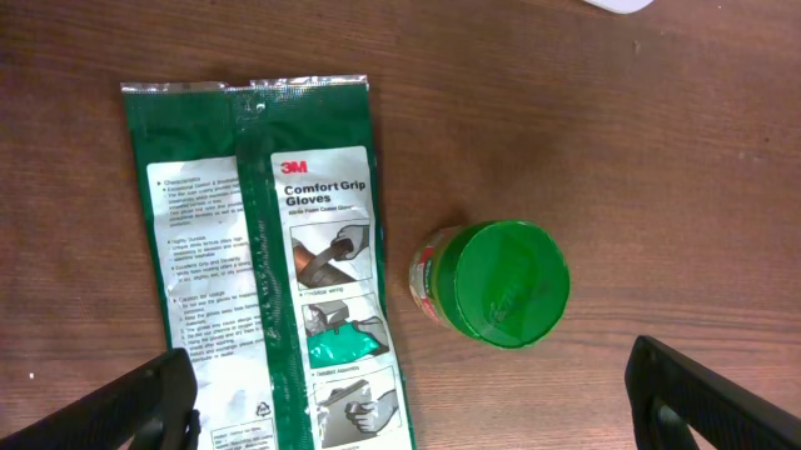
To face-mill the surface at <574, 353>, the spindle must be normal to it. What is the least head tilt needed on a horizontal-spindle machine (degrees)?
90 degrees
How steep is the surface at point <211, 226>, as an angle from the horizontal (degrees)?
3 degrees
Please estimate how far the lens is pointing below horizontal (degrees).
75 degrees
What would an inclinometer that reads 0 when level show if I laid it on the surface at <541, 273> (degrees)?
2 degrees
